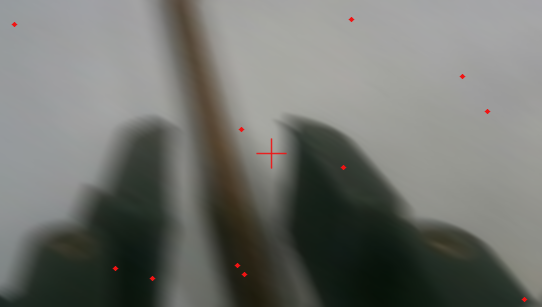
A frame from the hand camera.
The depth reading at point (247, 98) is 5.0 inches.
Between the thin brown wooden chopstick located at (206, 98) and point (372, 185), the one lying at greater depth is the thin brown wooden chopstick located at (206, 98).
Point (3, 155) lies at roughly 4.4 inches from the camera.
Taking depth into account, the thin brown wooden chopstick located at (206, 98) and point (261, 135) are 0.6 inches apart.
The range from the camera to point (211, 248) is 4.3 inches.
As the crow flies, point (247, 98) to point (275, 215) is 1.2 inches.
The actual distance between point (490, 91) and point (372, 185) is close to 2.9 inches.
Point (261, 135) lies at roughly 4.8 inches from the camera.
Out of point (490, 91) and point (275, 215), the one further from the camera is point (490, 91).
